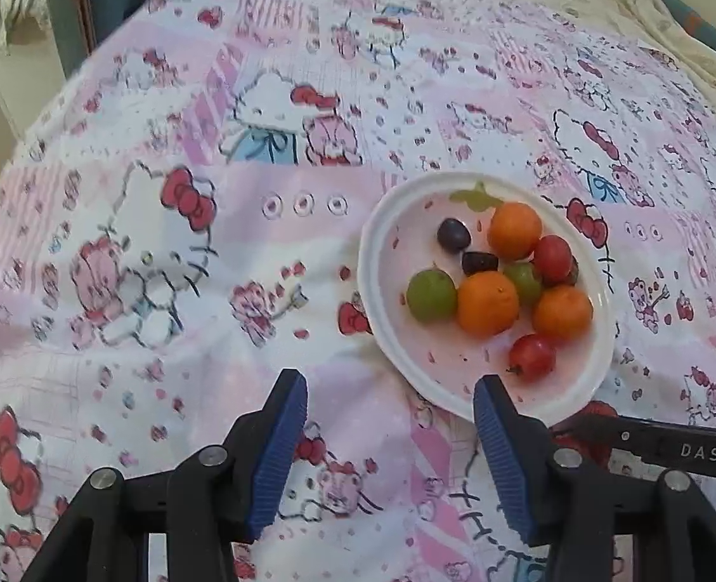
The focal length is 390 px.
- Range to the green fruit @ (432, 295), in mm? Format: JSON
- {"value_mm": 239}
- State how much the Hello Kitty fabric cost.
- Can't tell from the photo.
- The patterned bedsheet @ (133, 269) — depth, in mm? Format: JSON
- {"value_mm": 217}
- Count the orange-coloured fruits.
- Three.
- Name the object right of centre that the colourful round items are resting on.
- A white-rimmed plate.
